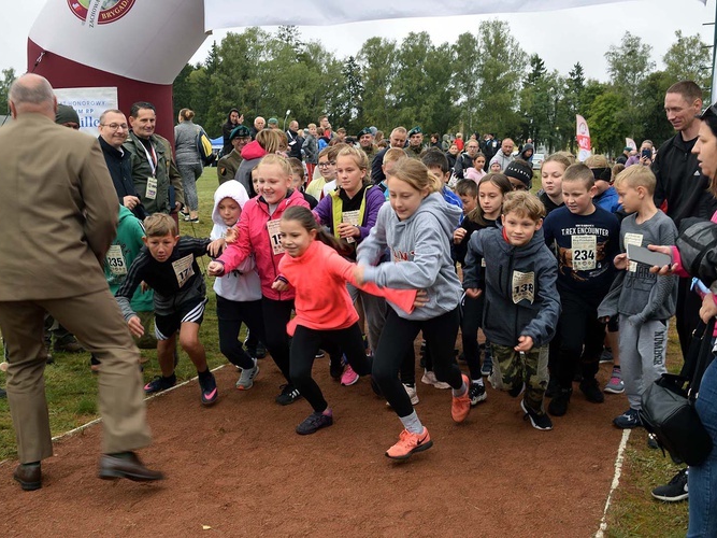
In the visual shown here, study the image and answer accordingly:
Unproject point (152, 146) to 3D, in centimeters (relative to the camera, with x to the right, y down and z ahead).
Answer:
(-220, -130, 743)

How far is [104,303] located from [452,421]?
8.69 ft

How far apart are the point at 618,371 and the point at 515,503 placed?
2423 millimetres

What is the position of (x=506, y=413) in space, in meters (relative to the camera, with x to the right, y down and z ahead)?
(1.16, 1.13, 5.39)

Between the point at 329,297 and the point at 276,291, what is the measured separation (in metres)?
0.81

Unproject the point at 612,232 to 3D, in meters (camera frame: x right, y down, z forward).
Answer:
(1.91, -0.27, 5.19)

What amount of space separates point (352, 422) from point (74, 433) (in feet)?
6.67

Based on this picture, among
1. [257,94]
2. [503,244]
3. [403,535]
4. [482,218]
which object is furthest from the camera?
[257,94]

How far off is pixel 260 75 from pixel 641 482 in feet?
245

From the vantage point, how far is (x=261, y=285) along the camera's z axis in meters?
5.71

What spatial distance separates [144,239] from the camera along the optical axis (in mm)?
5599

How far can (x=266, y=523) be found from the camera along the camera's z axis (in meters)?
3.77

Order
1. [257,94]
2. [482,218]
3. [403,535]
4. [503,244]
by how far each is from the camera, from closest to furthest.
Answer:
1. [403,535]
2. [503,244]
3. [482,218]
4. [257,94]

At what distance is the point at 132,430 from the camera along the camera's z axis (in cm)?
394

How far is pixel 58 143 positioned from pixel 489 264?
2.97 meters

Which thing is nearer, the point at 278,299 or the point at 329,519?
the point at 329,519

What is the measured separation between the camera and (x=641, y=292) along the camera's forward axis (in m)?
4.84

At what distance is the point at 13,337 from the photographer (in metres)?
4.09

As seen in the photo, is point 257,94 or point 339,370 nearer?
point 339,370

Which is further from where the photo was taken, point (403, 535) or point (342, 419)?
point (342, 419)

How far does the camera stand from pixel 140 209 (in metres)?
6.83

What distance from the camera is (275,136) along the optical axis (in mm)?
7574

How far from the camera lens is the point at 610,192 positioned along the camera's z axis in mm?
6214
